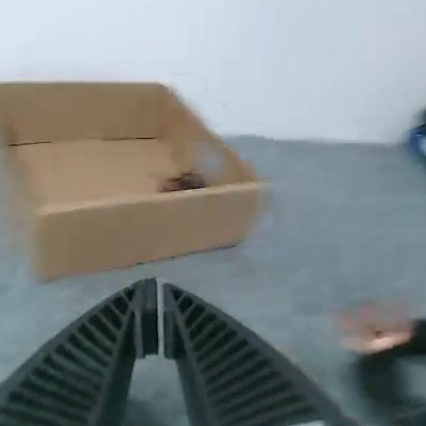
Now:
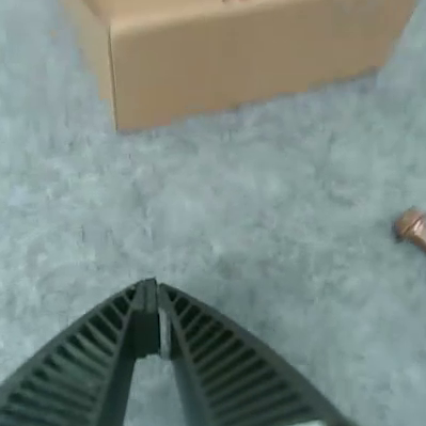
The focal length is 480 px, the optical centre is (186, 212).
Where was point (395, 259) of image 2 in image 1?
hidden
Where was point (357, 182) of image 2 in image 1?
hidden
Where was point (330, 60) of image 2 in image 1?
[202, 230]
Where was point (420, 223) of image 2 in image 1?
hidden
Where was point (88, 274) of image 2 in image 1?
hidden
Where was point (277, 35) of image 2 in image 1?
[162, 213]
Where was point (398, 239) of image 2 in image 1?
hidden
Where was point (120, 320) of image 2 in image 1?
on the gripper
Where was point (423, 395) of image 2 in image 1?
out of view
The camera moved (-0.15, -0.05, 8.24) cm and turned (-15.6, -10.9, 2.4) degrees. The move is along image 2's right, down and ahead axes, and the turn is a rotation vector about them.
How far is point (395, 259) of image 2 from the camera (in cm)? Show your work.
Match in image 1: hidden, so can't triangulate
Depth ≈ 24.3 cm
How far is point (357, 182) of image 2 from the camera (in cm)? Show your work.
Match in image 1: hidden, so can't triangulate
Depth ≈ 27.0 cm
